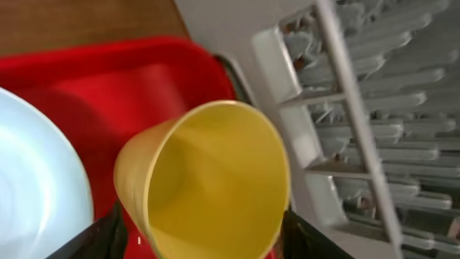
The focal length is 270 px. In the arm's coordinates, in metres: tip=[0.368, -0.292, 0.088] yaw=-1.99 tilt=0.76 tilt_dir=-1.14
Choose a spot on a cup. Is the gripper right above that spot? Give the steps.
Cup: at (212, 186)
Where the gripper would land: (125, 191)
Offset right in the image ≈ 0.041 m
Offset up in the image ≈ 0.005 m
Image right, in the arm's axes = (cos(yaw), sin(yaw)) = (cos(-1.99), sin(-1.99)) = (-0.407, -0.913)
Image up, in the arm's axes = (-sin(yaw), cos(yaw)) = (0.913, -0.407)
Move = offset right · image right + offset up · image up = 0.041 · (-0.407, -0.913) + 0.005 · (0.913, -0.407) = (-0.012, -0.039) m
Goal = tip + move = (0.368, -0.292) + (-0.012, -0.039) = (0.356, -0.331) m
Distance to move = √((-0.012)² + (-0.039)²) = 0.041 m
Lined up (within 0.02 m)? 0.041 ≥ 0.02, so no
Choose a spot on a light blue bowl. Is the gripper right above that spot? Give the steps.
Light blue bowl: at (4, 177)
Where the gripper would land: (125, 191)
Offset right in the image ≈ -0.064 m
Offset up in the image ≈ 0.011 m
Image right, in the arm's axes = (cos(yaw), sin(yaw)) = (cos(-1.99), sin(-1.99)) = (-0.407, -0.913)
Image up, in the arm's axes = (-sin(yaw), cos(yaw)) = (0.913, -0.407)
Move = offset right · image right + offset up · image up = -0.064 · (-0.407, -0.913) + 0.011 · (0.913, -0.407) = (0.036, 0.054) m
Goal = tip + move = (0.368, -0.292) + (0.036, 0.054) = (0.404, -0.238) m
Distance to move = √(0.036² + 0.054²) = 0.065 m
Lined up (within 0.02 m)? 0.065 ≥ 0.02, so no
